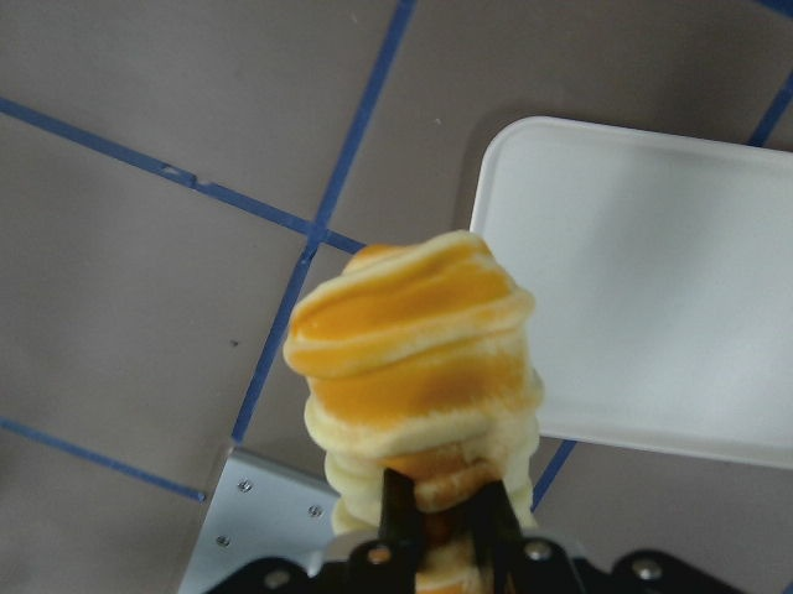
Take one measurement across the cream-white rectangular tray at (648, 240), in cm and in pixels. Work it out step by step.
Real size ≈ 22.2 cm
Edges: (618, 444), (660, 134)
Size in pixels = √((660 − 618)² + (444 − 134)²) = 313 px
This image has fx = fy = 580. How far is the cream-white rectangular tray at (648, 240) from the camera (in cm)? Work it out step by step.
Depth = focal length × real size ÷ size in pixels = 580 × 22.2 ÷ 313 = 41.1 cm
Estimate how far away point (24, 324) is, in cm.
42.4
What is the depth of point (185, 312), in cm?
41.5
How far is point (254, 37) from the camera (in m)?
0.353
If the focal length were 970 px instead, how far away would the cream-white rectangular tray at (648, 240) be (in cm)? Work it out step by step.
Depth = focal length × real size ÷ size in pixels = 970 × 22.2 ÷ 313 = 68.8 cm
